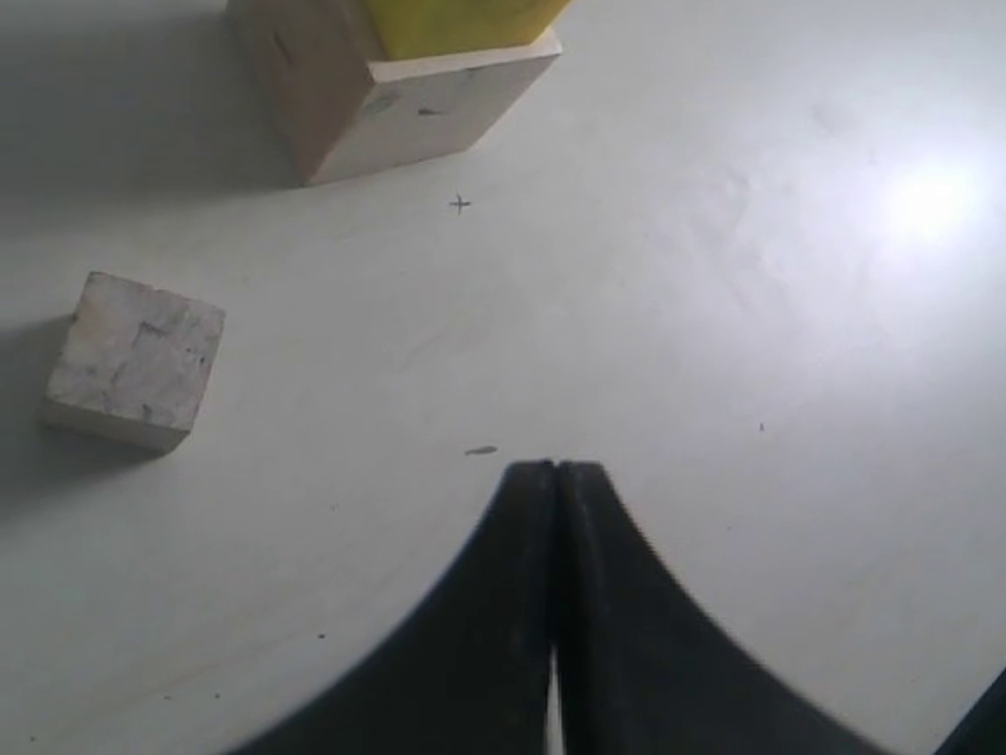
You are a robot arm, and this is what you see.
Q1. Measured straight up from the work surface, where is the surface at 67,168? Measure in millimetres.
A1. Its height is 0 millimeters.

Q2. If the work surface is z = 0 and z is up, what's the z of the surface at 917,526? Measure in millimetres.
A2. It's 0 millimeters up.

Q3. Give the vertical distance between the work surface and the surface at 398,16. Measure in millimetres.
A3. It's 94 millimeters up.

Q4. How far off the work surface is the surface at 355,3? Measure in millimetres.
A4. Its height is 80 millimeters.

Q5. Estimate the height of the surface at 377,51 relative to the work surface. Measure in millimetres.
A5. It's 79 millimeters up.

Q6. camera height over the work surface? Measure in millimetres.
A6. The camera is at 302 millimeters.

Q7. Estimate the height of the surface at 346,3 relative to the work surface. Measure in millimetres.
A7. Its height is 80 millimeters.

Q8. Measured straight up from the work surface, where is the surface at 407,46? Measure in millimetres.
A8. Its height is 87 millimeters.

